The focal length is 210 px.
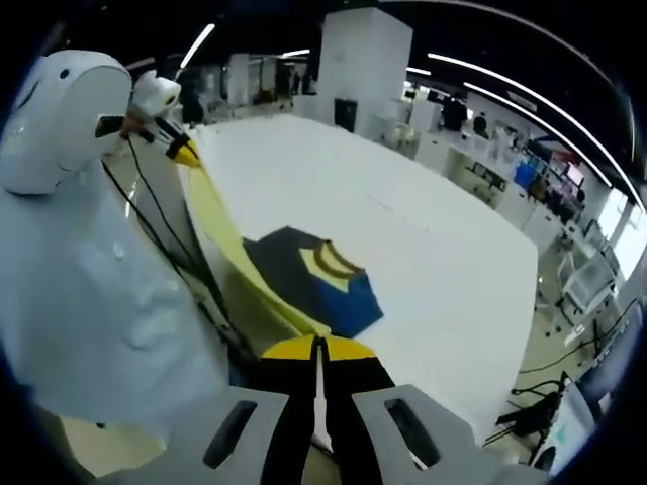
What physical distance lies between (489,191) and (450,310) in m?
3.900

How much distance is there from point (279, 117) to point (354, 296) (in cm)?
192.2

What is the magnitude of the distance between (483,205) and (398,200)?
21.79 inches

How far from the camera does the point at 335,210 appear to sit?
2.152 feet

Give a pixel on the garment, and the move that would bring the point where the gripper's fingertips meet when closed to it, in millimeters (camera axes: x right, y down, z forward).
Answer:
(318, 279), offset (-14, 23, 328)

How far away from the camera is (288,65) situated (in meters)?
3.833

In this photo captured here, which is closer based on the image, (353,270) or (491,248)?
(353,270)

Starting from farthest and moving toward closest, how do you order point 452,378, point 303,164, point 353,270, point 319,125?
point 319,125 → point 303,164 → point 353,270 → point 452,378

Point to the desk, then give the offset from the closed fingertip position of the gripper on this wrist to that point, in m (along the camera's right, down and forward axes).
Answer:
(424, 263), offset (0.264, -0.002, 0.392)

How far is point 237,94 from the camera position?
4.276 metres

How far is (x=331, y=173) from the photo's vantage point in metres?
0.861

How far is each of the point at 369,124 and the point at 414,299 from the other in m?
3.002

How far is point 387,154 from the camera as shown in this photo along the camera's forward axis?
3.808 ft

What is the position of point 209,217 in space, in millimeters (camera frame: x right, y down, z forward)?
(-167, -38, 293)

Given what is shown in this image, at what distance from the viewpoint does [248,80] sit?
4136mm

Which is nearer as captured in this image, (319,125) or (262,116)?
(319,125)

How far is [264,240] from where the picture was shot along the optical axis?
53.0 cm

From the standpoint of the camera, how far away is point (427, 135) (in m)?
2.034

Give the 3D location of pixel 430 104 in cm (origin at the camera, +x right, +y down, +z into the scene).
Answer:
(128.5, -161.7, 187.3)

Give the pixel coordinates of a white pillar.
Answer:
(362,60)
